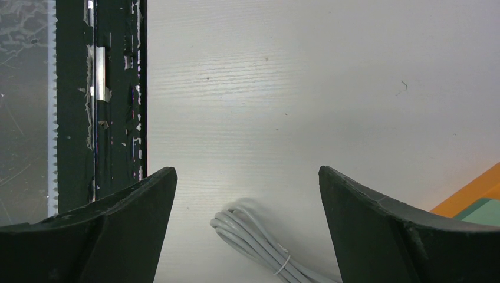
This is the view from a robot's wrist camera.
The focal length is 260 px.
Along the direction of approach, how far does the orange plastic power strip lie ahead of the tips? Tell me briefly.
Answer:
0.043 meters more.
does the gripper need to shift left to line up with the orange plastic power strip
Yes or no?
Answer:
No.
